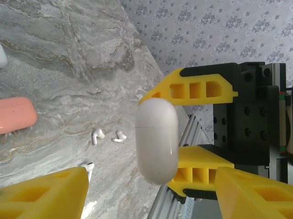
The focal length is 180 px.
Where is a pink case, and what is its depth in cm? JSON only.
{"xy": [16, 114], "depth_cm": 23.4}
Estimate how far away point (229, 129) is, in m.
0.140
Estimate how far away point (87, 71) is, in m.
0.395
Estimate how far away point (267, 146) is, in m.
0.108
